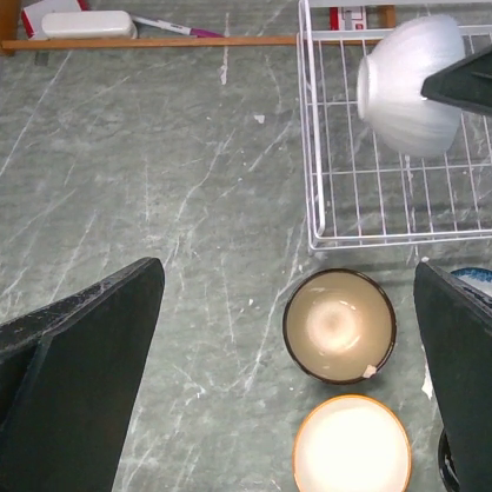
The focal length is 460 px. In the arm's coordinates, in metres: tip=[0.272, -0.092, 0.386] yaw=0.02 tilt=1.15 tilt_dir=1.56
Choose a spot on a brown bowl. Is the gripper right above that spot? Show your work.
Brown bowl: at (340, 320)
Where the gripper would land: (273, 323)
Gap right in the image ≈ 0.073 m
Gap up in the image ≈ 0.004 m
Image right, in the arm's axes = (cos(yaw), sin(yaw)) = (cos(0.02), sin(0.02)) = (1.000, 0.020)
Image up, in the arm's axes = (-sin(yaw), cos(yaw)) = (-0.020, 1.000)
Move = gap right × image right + gap up × image up = 0.073 × (1.000, 0.020) + 0.004 × (-0.020, 1.000) = (0.073, 0.005) m
Target = tip + move = (0.272, -0.092) + (0.073, 0.005) = (0.345, -0.087) m
Distance to move = √(0.073² + 0.005²) = 0.073 m
Lined up (within 0.02 m)? 0.073 ≥ 0.02, so no
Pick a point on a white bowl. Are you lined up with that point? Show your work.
White bowl: at (351, 441)
Where the gripper would land: (273, 323)
Gap right in the image ≈ 0.080 m
Gap up in the image ≈ -0.117 m
Image right, in the arm's axes = (cos(yaw), sin(yaw)) = (cos(0.02), sin(0.02)) = (1.000, 0.020)
Image up, in the arm's axes = (-sin(yaw), cos(yaw)) = (-0.020, 1.000)
Move = gap right × image right + gap up × image up = 0.080 × (1.000, 0.020) + (-0.117) × (-0.020, 1.000) = (0.082, -0.115) m
Target = tip + move = (0.272, -0.092) + (0.082, -0.115) = (0.354, -0.207) m
Distance to move = √(0.082² + (-0.115)²) = 0.141 m
Lined up (within 0.02 m)? 0.141 ≥ 0.02, so no
